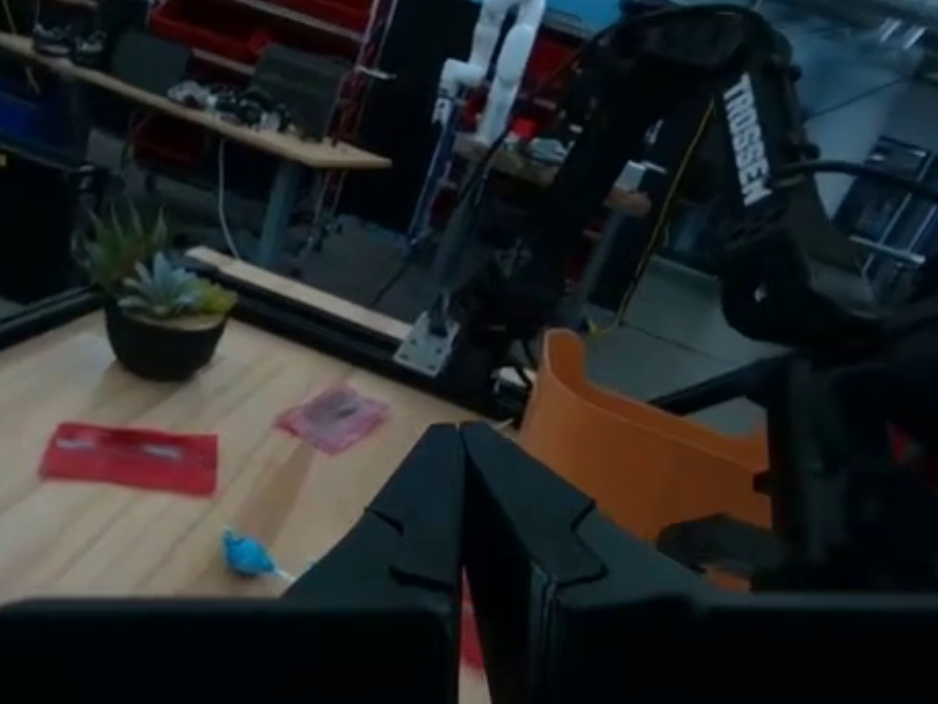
If the plant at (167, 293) were slid straight up to the top edge of the photo, would it still be in the right half?
no
If you swept your gaze across the photo from one side edge to the other, which edge, right or left, should you start from to reach the orange bin at (665, 470) as late as possible?
left
